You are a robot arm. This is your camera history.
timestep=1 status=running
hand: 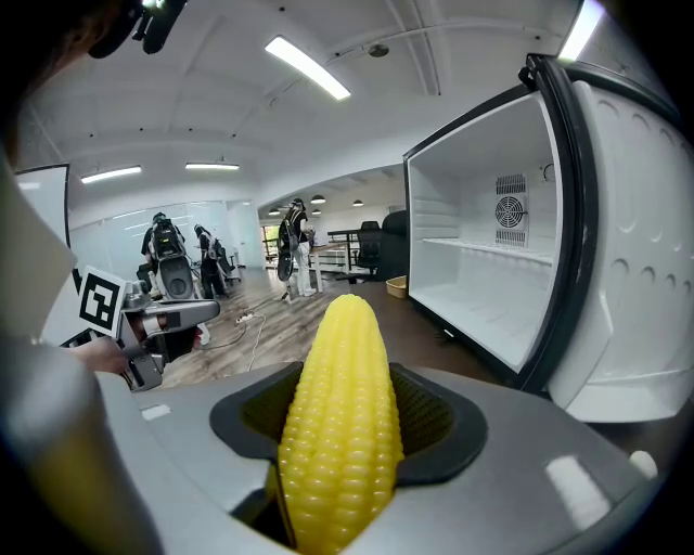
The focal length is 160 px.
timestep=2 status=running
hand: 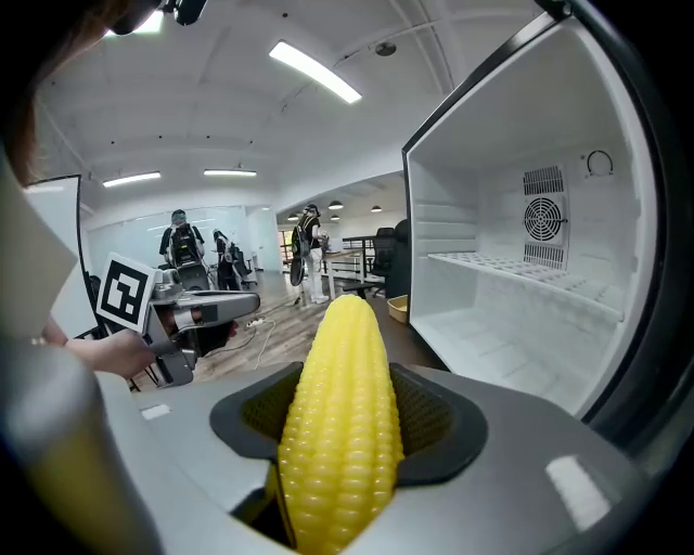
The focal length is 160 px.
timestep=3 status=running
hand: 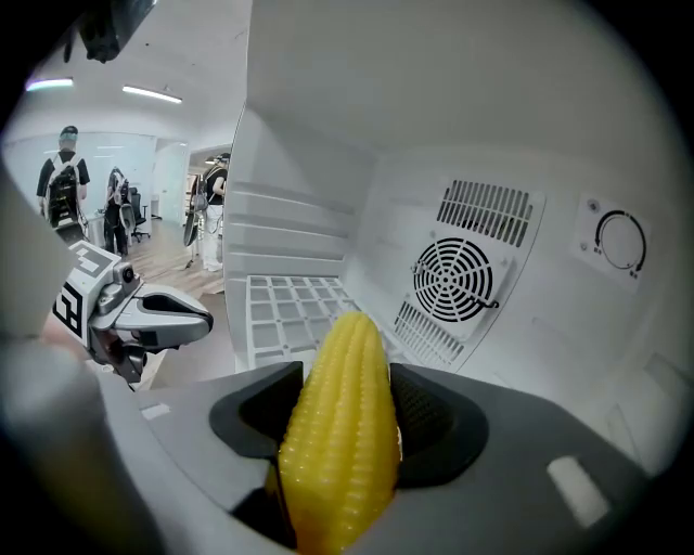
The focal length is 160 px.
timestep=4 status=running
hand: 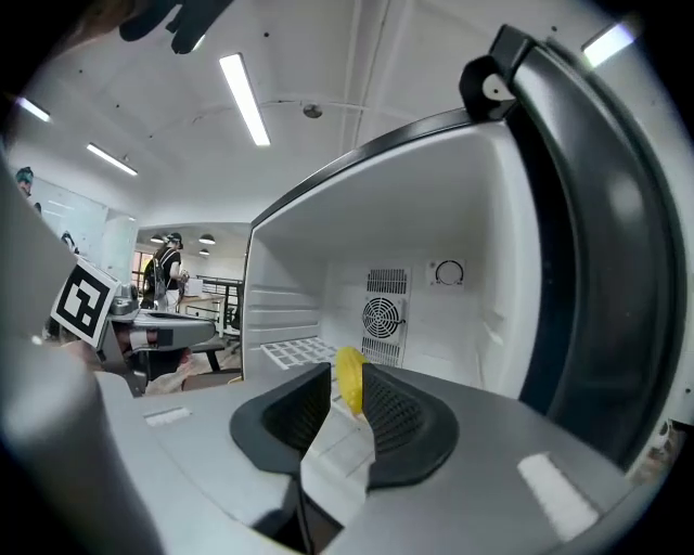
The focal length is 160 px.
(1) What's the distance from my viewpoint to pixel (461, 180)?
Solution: 0.10 m.
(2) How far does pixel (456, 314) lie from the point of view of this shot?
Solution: 0.23 m.
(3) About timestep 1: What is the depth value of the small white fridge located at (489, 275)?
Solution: 0.39 m.
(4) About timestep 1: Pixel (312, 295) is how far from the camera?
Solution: 2.73 m.
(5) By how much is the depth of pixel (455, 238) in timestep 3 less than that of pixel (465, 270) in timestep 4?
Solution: 0.09 m.
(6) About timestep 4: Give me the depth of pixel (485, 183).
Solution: 0.09 m.
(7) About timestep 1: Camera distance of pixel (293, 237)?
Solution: 2.25 m.
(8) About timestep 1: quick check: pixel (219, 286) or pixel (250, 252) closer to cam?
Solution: Pixel (219, 286).
